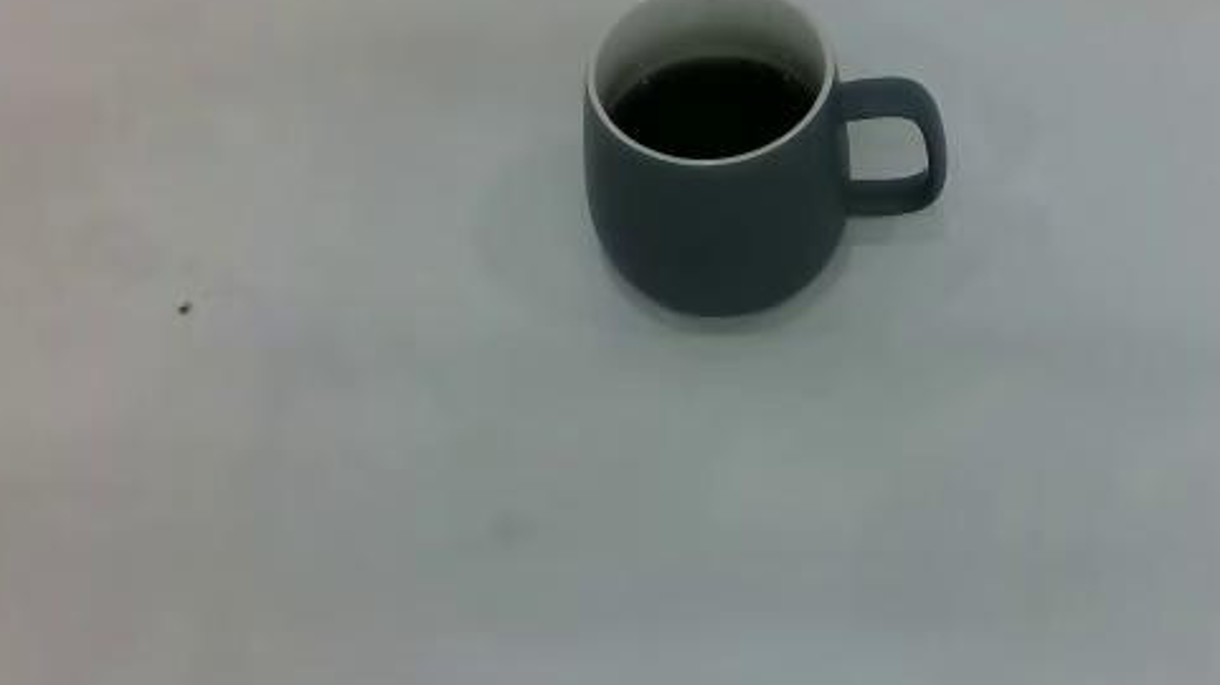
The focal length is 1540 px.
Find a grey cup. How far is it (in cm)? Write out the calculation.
Position in the image: (703, 239)
Edges: (598, 229), (835, 69)
Span in the image = √((835 − 598)² + (229 − 69)²) = 286 px
Physical span ≈ 10.3 cm
Depth = focal length × physical span ÷ span in the image = 1540 × 10.3 ÷ 286 = 55.5 cm
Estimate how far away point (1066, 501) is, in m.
0.545
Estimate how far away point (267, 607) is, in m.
0.529
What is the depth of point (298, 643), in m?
0.523
